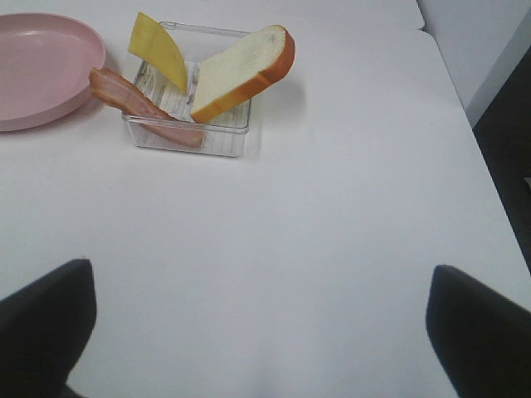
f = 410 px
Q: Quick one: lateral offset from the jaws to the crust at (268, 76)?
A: 1.0cm right
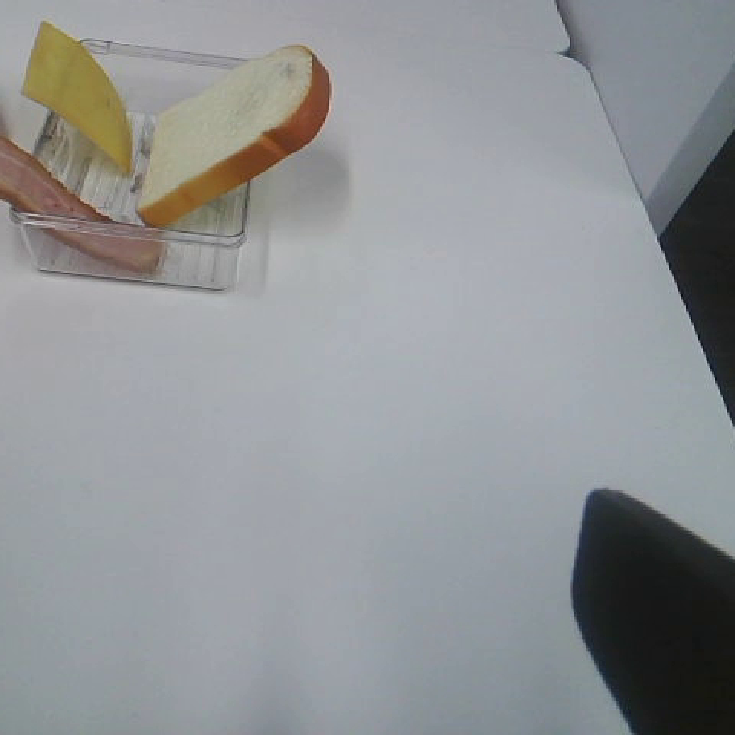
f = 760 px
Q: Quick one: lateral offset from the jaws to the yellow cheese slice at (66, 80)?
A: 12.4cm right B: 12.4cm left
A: B: 12.4cm left
